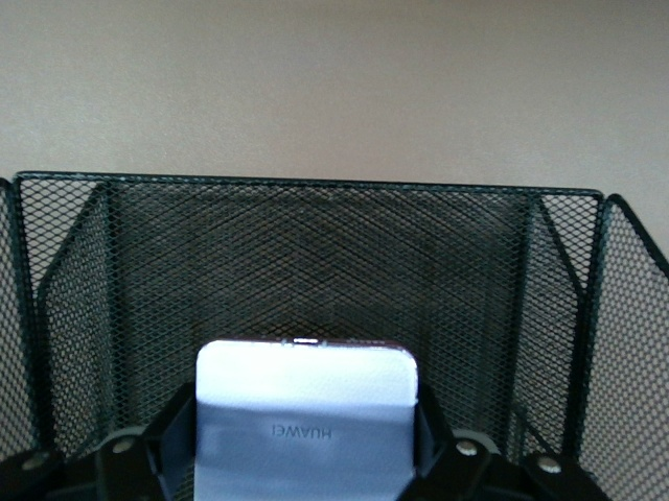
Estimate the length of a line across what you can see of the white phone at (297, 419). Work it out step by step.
Physical size ≈ 6.9 cm
Edges: (197, 419), (413, 419)
Apparent size = 413 - 197 = 216 px
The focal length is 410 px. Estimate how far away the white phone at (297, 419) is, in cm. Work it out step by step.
Distance from the camera = focal length × physical size / apparent size = 410 × 6.9 / 216 = 13.1 cm
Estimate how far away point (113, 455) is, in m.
0.105
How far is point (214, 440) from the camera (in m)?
0.128
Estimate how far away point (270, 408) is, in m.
0.128
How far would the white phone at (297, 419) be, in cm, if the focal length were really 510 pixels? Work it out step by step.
Distance from the camera = focal length × physical size / apparent size = 510 × 6.9 / 216 = 16.3 cm
